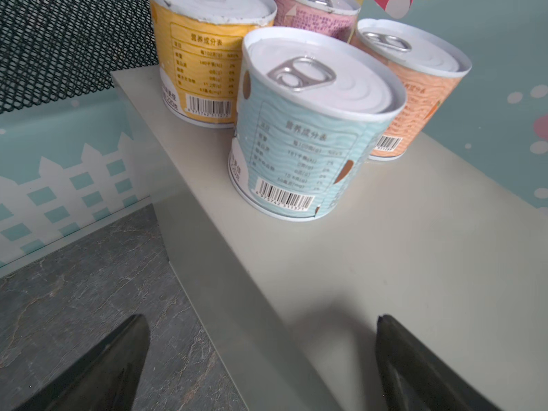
Of the two, pixel [407, 206] and pixel [286, 80], the one nearest the camera is pixel [286, 80].
The distance of the light blue can at [303, 124] from pixel [447, 152] is about 18.2 centimeters.
The range from the camera to the light blue can at [303, 124] is 8.9 centimeters.
Along the camera's viewing axis, pixel [404, 294] is 11.8 centimeters out.
From where the picture was taken, pixel [476, 45] is about 42.8 centimeters away.
In camera coordinates, pixel [447, 152] has a depth of 20.7 centimeters.
In camera coordinates, pixel [321, 178] has a depth of 10.9 centimeters.
The distance between the lens and pixel [179, 308] is 40.5 centimeters.
